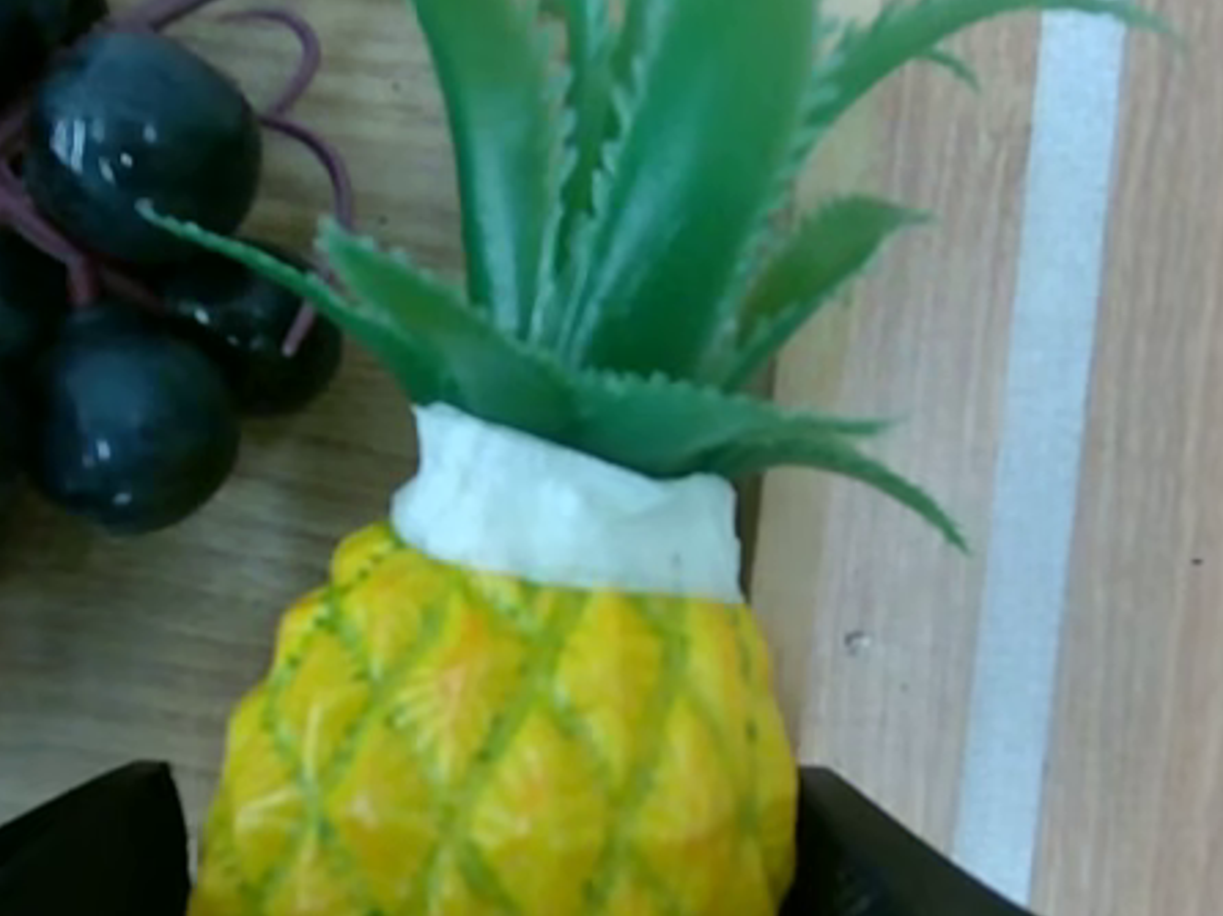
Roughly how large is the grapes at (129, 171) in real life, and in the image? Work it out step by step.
True size ~ 2.1 cm
Endpoints: (80, 242), (206, 62)
Size in pixels = sqrt((206 - 80)**2 + (242 - 62)**2) = 220 px
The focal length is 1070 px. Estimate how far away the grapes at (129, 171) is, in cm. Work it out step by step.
Depth = focal length * true size / size in pixels = 1070 * 2.1 / 220 = 10.2 cm
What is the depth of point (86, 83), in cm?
9.5
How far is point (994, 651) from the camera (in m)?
0.148
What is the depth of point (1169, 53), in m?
0.144
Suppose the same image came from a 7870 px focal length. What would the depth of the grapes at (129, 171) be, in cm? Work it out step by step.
Depth = focal length * true size / size in pixels = 7870 * 2.1 / 220 = 75.1 cm
